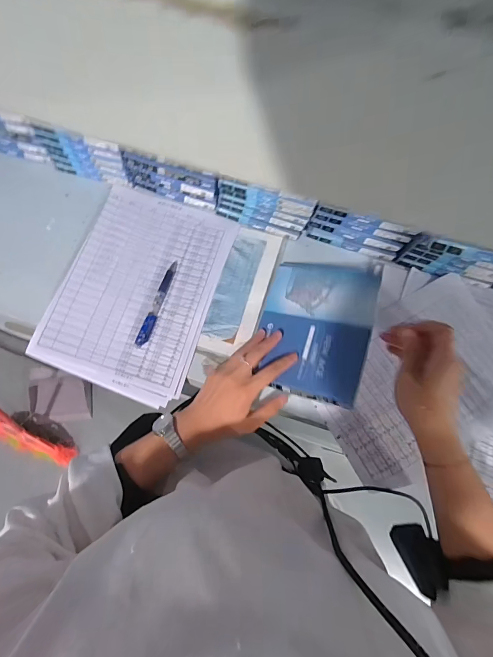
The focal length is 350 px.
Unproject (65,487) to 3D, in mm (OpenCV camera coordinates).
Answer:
(-211, 183, 380)

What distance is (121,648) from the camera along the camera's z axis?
0.19 meters

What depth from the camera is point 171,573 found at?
0.23 m

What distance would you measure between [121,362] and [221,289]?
17.9 centimetres

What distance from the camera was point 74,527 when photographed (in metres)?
0.36

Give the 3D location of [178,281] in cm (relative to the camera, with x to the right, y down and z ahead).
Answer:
(-10.9, -7.1, 52.0)

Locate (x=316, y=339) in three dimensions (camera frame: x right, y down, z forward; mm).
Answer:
(84, 14, 470)

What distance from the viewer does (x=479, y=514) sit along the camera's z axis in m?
0.37

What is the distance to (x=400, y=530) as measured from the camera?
0.42 m

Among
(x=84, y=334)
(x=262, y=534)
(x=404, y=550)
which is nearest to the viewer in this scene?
(x=262, y=534)

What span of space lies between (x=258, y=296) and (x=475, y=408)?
33.2 centimetres

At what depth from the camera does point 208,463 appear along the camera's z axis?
0.46 meters

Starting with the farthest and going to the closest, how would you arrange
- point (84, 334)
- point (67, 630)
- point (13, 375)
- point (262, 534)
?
point (13, 375) > point (84, 334) > point (262, 534) > point (67, 630)

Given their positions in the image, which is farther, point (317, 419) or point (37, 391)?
point (37, 391)

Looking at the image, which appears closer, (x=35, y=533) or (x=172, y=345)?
(x=35, y=533)

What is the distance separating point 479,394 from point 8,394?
1.52 metres

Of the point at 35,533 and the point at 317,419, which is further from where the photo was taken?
the point at 317,419

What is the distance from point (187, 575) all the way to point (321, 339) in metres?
0.31

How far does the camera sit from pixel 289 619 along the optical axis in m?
0.23

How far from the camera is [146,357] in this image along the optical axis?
1.569ft

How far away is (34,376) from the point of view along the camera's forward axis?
1310 mm

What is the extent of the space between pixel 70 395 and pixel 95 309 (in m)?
1.04

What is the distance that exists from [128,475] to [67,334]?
0.711 ft
